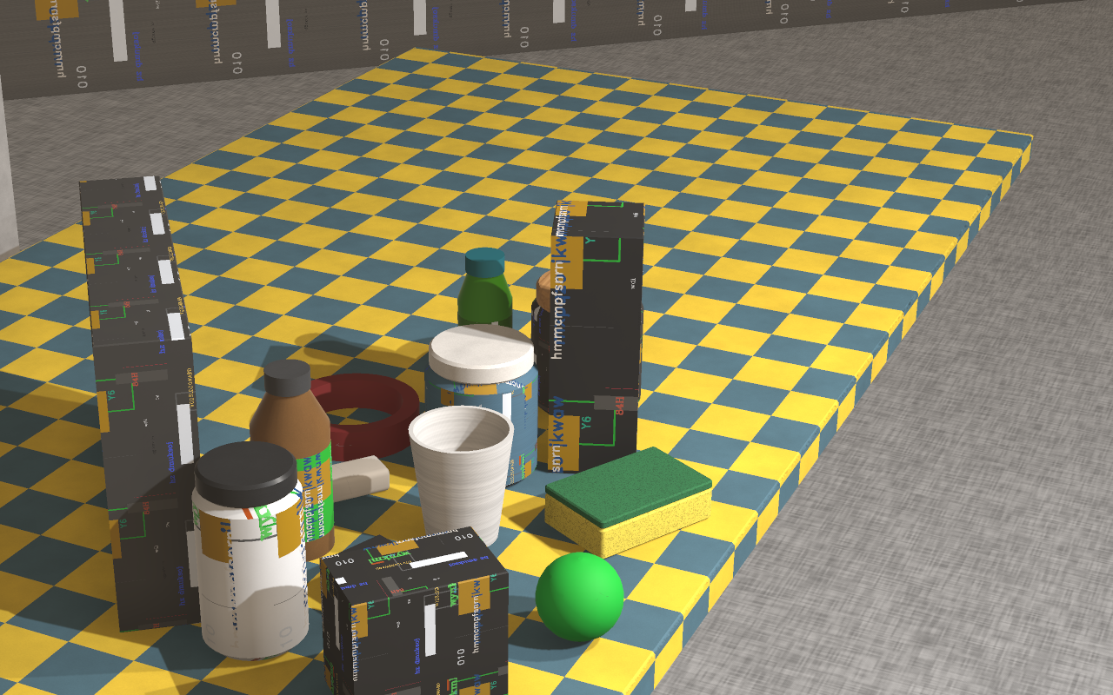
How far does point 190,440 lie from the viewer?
115.5 centimetres

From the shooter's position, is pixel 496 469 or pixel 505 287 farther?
pixel 505 287

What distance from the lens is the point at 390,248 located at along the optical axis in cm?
178.8

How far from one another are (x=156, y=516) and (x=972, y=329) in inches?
92.91

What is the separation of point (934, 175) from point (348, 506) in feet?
2.927

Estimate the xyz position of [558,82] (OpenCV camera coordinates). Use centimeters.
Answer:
(0.3, -31.3, 227.4)

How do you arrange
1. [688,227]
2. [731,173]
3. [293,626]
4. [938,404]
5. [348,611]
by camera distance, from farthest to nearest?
[938,404] → [731,173] → [688,227] → [293,626] → [348,611]

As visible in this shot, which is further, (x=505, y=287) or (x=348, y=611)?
(x=505, y=287)

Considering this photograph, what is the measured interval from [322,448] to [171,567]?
12.9 cm

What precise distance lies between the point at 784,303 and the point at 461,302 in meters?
0.346

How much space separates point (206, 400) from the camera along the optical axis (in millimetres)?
1496

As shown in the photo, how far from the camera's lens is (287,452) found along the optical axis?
1.158 metres

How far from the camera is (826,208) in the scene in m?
1.902

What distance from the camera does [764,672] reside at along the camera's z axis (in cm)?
236.7

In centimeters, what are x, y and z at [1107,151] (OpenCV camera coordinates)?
(120.4, -42.8, 420.1)

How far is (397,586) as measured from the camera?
3.573ft

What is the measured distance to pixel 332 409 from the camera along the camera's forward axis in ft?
4.860
